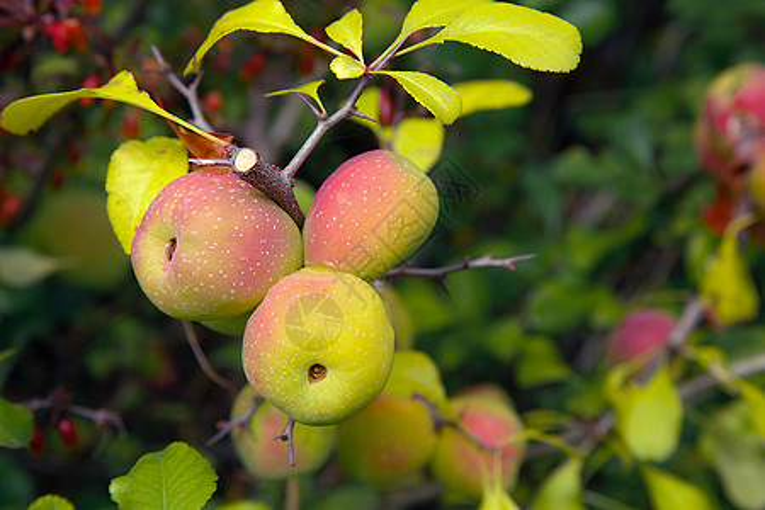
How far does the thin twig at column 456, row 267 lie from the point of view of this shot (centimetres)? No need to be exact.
around 31 cm
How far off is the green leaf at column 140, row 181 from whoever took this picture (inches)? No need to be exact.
around 12 in
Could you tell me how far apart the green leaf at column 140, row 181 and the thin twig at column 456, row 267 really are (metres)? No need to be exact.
around 0.10 m
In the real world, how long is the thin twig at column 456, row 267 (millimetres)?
around 47 mm
